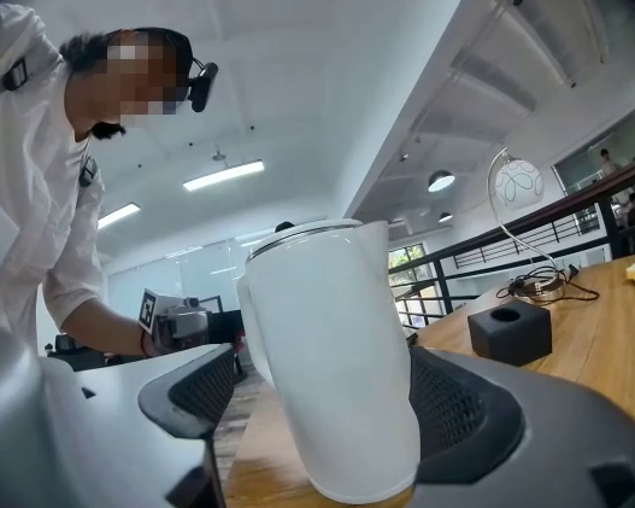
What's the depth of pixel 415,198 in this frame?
Approx. 227.6 in.
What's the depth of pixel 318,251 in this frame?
Approx. 5.1 in.
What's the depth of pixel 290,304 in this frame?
Approx. 5.2 in.
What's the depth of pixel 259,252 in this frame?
Approx. 5.7 in.
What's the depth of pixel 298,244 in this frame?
Approx. 5.2 in.
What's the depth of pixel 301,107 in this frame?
Approx. 97.7 in.
